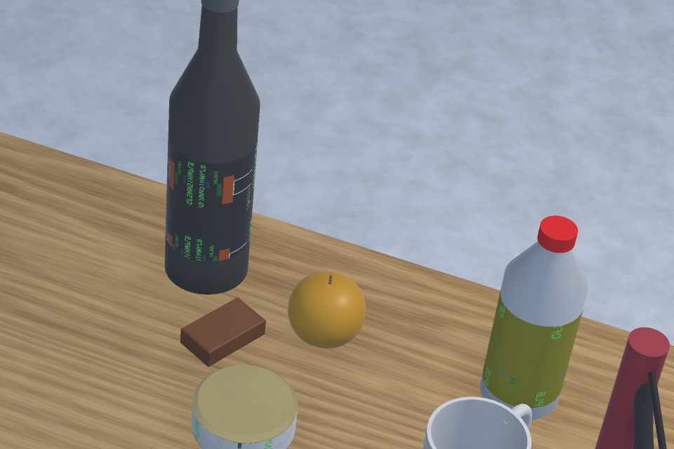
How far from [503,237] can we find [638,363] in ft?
5.018

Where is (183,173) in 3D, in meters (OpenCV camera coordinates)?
(-0.129, -0.043, 1.318)

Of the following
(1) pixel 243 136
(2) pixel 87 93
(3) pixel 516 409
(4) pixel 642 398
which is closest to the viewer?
(4) pixel 642 398

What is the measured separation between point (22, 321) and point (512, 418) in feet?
1.437

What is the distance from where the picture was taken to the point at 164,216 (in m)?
1.475

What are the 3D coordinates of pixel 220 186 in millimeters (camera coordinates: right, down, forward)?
(-99, -32, 1319)

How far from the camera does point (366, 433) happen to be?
4.237 ft

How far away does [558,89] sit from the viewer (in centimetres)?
280.5

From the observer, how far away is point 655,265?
2.461m

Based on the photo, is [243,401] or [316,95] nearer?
[243,401]

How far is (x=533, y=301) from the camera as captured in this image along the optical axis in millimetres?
1236

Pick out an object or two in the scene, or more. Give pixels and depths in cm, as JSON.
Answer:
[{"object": "block", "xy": [222, 332], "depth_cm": 133.9}, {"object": "bottle", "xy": [536, 321], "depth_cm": 124.5}]

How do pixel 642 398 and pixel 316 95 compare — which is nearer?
pixel 642 398

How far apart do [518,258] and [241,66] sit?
274 mm

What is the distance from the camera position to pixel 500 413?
1209mm

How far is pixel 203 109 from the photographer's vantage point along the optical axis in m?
1.275

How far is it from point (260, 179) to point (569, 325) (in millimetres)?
1324

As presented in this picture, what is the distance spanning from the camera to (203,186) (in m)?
1.318
